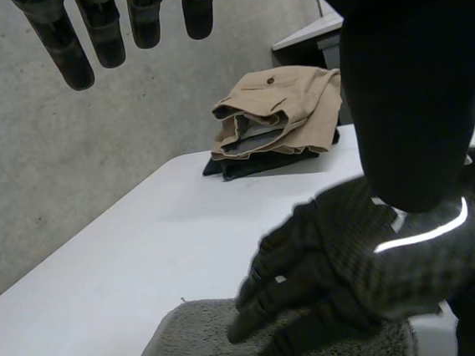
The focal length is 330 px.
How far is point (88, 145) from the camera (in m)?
0.80
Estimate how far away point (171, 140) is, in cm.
103.9
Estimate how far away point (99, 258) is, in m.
0.59
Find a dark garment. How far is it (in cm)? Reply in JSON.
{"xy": [252, 165], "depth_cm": 66.2}
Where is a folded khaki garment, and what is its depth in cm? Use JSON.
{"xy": [283, 109], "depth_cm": 55.1}
